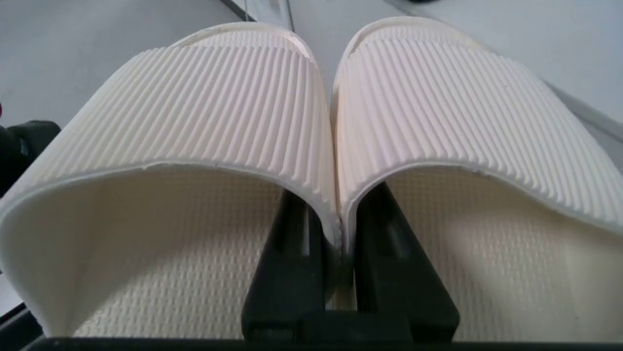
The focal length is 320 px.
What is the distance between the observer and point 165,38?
4.946 ft

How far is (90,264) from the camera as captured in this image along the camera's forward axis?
116 mm
